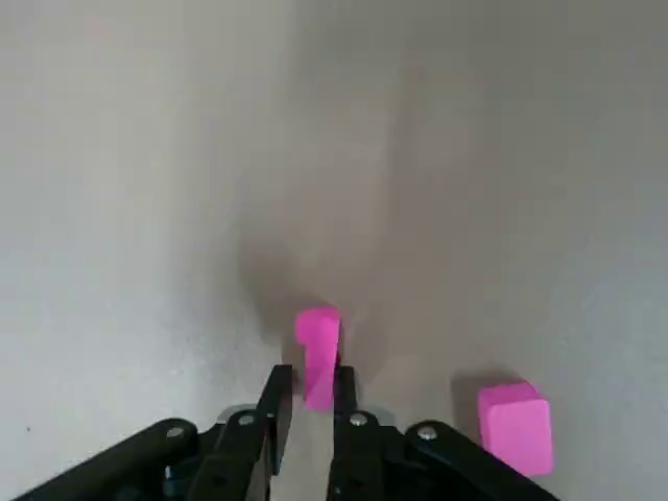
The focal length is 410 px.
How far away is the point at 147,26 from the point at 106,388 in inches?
5.66

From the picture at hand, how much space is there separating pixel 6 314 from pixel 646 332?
0.256m

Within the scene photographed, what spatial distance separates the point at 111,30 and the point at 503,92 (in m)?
0.140

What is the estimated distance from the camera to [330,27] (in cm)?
13.9

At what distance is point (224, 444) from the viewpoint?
97 millimetres

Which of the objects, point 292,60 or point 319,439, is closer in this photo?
point 292,60

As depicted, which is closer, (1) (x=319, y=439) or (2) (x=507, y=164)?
(2) (x=507, y=164)

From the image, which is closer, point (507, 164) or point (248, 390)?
point (507, 164)

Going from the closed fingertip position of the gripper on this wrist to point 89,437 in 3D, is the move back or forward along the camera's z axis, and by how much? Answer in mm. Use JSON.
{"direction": "forward", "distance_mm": 20}

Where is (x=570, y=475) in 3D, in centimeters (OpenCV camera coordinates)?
(9.9, 9.2, 16.9)

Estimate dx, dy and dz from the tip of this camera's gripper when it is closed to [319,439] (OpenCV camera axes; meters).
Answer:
(0.002, 0.027, 0.015)

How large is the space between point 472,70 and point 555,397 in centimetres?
13.0

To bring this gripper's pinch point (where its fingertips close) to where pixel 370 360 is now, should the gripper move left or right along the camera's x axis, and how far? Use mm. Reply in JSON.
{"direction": "right", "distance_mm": 22}

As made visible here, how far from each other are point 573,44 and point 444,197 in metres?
0.066

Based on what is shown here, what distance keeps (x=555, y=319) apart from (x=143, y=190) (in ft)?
0.545

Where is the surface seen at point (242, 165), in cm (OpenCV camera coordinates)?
(-3.4, -3.4, 15.0)

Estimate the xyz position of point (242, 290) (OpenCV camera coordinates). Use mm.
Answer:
(-37, 14, 159)

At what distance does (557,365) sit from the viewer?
6.28 inches

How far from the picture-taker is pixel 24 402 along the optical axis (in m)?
0.174

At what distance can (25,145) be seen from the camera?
152 millimetres

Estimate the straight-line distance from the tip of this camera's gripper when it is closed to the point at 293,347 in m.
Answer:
0.018

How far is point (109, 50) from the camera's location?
14.4 centimetres

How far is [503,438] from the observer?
15.3 cm

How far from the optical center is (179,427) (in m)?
0.105

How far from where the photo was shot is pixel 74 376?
17.0cm
